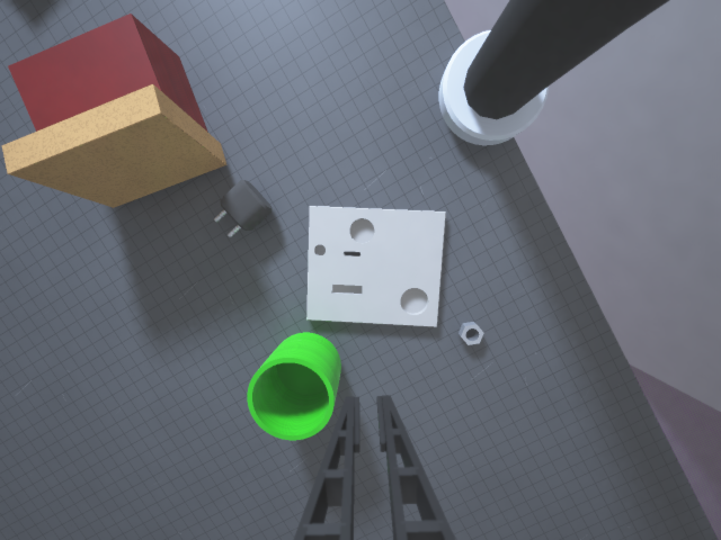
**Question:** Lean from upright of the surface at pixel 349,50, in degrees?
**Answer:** Approximately 90°.

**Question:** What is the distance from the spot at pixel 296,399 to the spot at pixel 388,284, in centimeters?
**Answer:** Approximately 15 cm.

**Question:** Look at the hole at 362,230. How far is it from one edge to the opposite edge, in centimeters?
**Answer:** Approximately 2 cm.

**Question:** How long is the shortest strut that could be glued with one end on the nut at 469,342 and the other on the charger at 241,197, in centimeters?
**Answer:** Approximately 21 cm.

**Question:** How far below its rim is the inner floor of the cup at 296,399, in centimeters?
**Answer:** Approximately 7 cm.

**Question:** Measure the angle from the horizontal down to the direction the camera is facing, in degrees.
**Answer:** Approximately 83°.

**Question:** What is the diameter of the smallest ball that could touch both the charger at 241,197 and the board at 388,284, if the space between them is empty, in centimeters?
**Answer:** Approximately 4 cm.

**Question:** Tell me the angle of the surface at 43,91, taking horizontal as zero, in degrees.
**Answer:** Approximately 0°.

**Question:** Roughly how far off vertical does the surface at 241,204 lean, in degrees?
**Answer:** Approximately 90°.

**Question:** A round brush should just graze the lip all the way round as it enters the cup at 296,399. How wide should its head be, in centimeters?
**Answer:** Approximately 6 cm.

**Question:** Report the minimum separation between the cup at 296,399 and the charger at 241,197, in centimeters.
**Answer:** Approximately 11 cm.

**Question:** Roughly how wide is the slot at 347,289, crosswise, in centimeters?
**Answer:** Approximately 1 cm.

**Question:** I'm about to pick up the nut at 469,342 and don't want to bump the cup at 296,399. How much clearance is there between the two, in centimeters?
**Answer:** Approximately 12 cm.

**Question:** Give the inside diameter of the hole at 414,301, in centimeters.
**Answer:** Approximately 3 cm.

